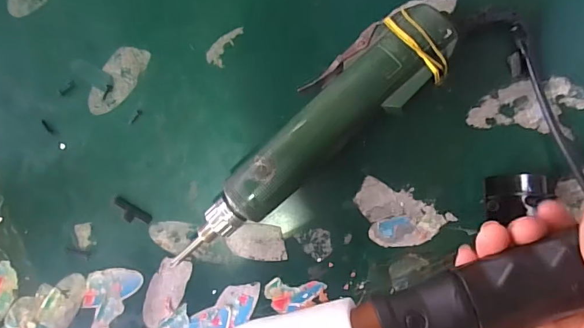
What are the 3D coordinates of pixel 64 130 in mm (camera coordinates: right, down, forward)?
(-181, -27, 329)

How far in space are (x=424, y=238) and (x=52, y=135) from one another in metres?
0.298

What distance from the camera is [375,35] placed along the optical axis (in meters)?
0.294

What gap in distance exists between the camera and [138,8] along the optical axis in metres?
0.325

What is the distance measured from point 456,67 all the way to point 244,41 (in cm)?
15.3

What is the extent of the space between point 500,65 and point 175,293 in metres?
0.293

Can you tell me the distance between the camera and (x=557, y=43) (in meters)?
0.311

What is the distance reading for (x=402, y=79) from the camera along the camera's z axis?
0.917 feet

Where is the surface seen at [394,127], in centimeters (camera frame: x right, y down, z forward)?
(7.4, -2.6, 31.8)

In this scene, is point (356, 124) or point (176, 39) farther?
point (176, 39)

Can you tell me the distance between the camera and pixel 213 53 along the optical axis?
12.59 inches

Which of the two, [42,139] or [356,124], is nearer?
[356,124]

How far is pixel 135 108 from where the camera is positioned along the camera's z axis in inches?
12.79

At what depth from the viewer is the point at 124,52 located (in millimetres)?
322

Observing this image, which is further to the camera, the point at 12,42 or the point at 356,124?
the point at 12,42

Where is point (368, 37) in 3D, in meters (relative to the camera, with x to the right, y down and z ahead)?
(0.051, -0.086, 0.295)

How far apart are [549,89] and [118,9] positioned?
1.053 ft

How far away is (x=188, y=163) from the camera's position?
329 mm

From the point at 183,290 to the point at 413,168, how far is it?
199mm

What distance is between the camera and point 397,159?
1.053 ft

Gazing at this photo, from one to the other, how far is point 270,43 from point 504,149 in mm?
185
